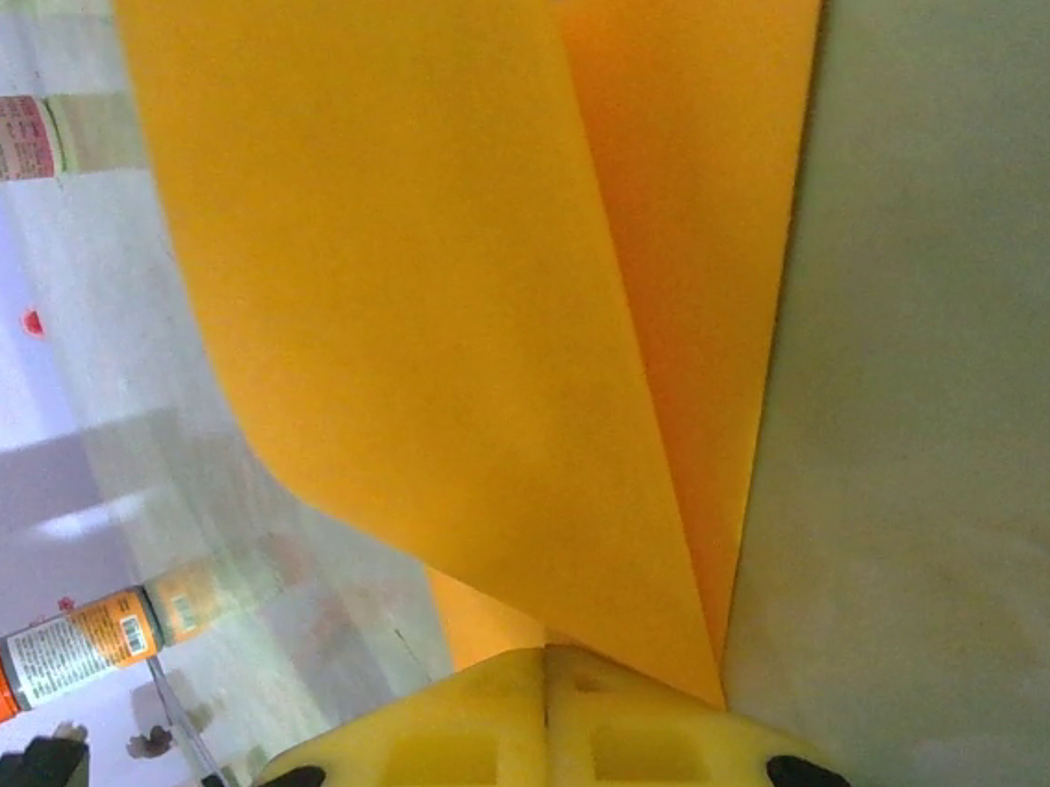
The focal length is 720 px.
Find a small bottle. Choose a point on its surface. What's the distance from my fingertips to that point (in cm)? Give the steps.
Where the fingertips would meet: at (546, 683), depth ~ 9.3 cm
Small bottle: at (60, 654), depth ~ 47.4 cm
Ahead = object depth - fingertip depth = 47.4 - 9.3 = 38.1 cm
Right of the fingertips ~ -31.6 cm
Down from the fingertips ~ 13.2 cm
Distance = sqrt(ahead**2 + right**2 + down**2) = sqrt(38.1**2 + (-31.6)**2 + 13.2**2) = 51.2 cm
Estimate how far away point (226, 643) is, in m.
0.30
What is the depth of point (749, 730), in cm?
6.8
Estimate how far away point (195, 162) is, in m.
0.08
